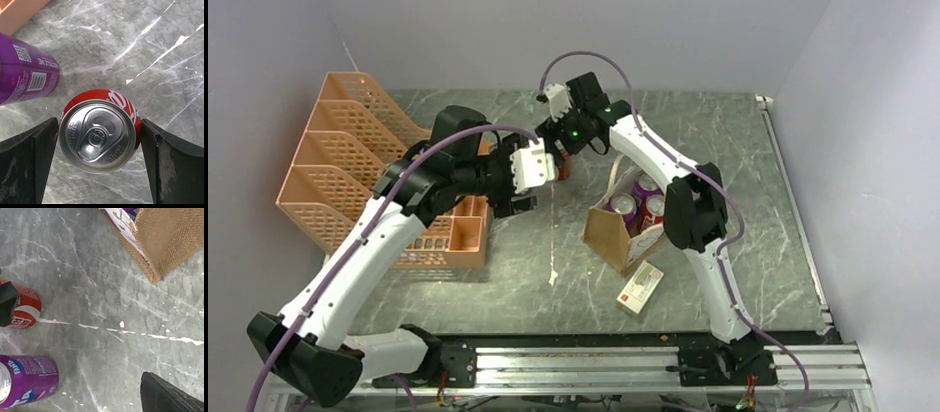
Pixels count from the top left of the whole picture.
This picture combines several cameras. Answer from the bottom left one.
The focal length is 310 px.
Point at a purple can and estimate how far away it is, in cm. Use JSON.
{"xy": [24, 379], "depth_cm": 36.7}
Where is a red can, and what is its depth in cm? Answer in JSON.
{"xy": [28, 301], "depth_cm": 43.1}
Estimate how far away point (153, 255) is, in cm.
34.2
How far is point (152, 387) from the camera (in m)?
0.125
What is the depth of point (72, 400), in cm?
44.2
